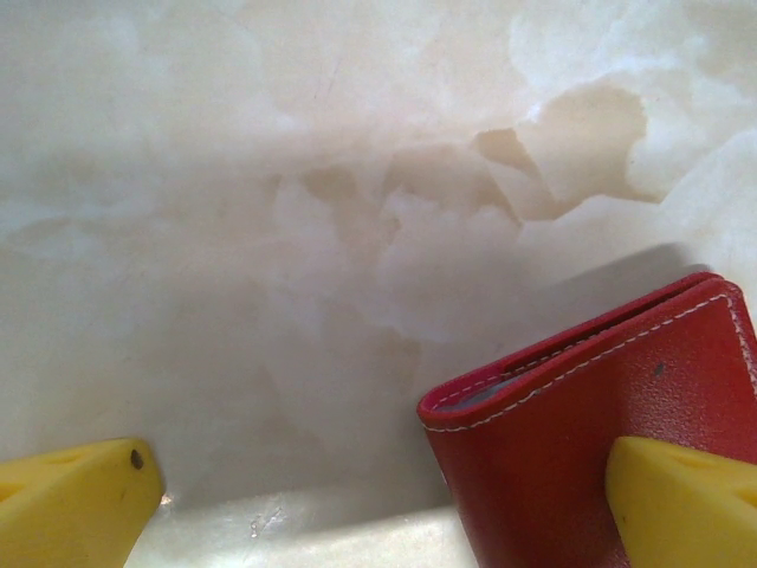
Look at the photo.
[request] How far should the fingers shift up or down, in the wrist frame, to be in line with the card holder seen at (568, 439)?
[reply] 0.7 cm up
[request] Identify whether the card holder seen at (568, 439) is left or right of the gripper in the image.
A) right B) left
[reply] A
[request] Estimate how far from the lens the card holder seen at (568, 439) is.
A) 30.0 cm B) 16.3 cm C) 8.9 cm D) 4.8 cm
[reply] C
